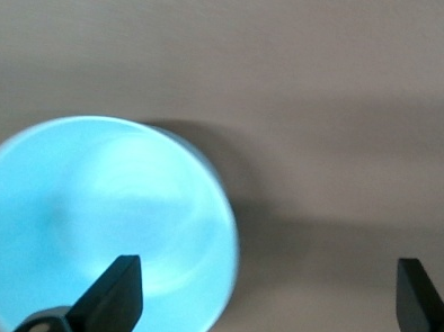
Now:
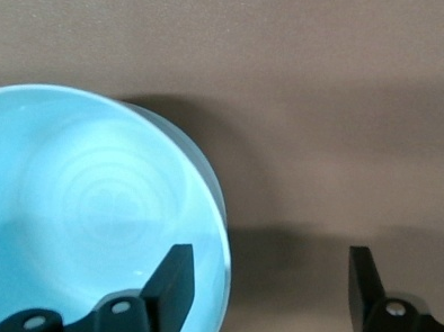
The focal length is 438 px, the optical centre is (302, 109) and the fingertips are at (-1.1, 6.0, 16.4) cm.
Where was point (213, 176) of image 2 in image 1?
[226, 181]
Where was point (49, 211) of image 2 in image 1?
[83, 205]
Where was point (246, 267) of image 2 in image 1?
[254, 247]
